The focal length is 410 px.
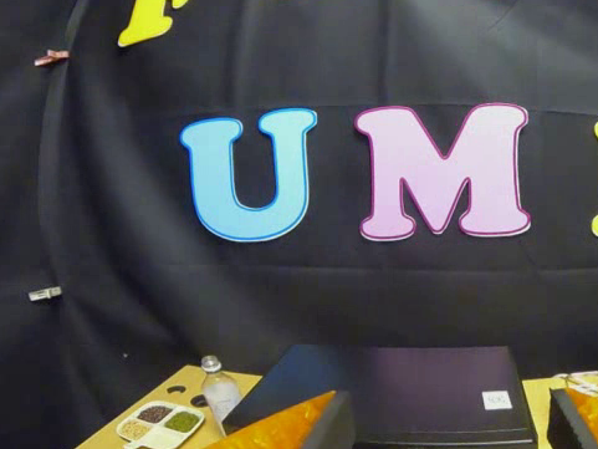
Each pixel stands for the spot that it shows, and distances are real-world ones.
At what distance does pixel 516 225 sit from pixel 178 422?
2.670ft

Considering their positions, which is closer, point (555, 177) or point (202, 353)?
point (555, 177)

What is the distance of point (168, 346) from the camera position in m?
1.025

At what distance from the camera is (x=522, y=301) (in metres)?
0.771

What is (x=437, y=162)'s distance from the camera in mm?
807

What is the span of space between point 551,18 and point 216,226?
97.1 centimetres

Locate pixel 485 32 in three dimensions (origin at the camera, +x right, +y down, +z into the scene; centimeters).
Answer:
(37.5, -50.3, 75.0)

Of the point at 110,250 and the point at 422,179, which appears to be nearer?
the point at 422,179

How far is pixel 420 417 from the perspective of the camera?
351 mm

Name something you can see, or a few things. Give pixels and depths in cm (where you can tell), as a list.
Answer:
- clear bottle (219, 389)
- small divided dish (162, 425): 62.7 cm

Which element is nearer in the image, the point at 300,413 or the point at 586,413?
the point at 586,413

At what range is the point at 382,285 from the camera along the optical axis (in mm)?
863

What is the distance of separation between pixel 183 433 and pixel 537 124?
98.1cm

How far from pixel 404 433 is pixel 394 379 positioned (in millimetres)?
115

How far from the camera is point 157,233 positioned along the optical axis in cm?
99.6

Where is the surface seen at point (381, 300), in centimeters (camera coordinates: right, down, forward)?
(17.4, 19.1, 86.6)

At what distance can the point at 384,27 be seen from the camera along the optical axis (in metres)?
0.813

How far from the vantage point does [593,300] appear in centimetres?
71.8
